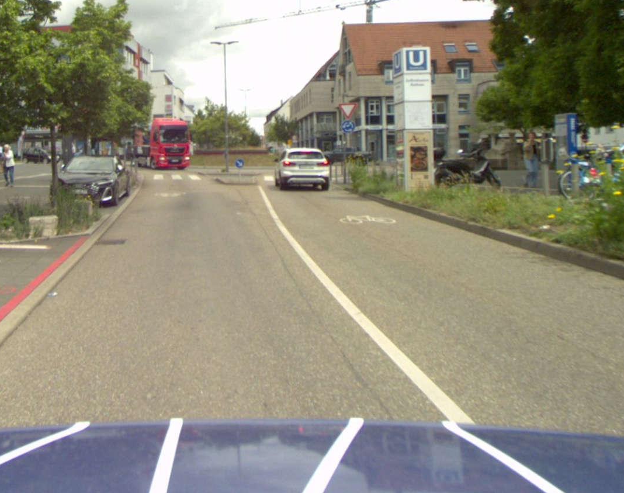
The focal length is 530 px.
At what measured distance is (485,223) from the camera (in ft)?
32.5

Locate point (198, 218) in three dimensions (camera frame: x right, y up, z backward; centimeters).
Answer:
(-277, 64, -1274)

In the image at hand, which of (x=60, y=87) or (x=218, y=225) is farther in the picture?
(x=218, y=225)

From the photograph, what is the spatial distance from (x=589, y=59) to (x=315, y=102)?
203 ft

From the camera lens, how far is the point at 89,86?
9239 millimetres

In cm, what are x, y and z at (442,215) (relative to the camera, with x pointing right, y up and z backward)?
(238, 66, -1141)

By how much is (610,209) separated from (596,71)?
34.0 ft

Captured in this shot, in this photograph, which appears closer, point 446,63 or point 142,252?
point 142,252

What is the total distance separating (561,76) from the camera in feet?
58.0

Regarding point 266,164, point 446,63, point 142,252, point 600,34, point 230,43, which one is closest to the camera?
point 142,252

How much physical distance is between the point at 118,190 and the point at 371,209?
6.93m

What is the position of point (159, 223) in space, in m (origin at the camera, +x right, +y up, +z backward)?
(-3.53, 0.47, -11.95)

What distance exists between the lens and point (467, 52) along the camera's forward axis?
62665mm

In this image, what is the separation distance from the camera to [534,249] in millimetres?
8349

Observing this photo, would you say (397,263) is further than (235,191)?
No

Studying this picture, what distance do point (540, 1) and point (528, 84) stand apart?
4.80 meters

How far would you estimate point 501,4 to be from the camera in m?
19.2

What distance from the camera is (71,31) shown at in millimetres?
9503

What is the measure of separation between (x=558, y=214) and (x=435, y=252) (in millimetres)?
2545

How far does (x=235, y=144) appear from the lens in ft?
152

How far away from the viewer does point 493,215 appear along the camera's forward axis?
33.2 feet

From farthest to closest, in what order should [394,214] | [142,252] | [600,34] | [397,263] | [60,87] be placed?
[600,34] → [394,214] → [60,87] → [142,252] → [397,263]

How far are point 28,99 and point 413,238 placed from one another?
25.3 ft
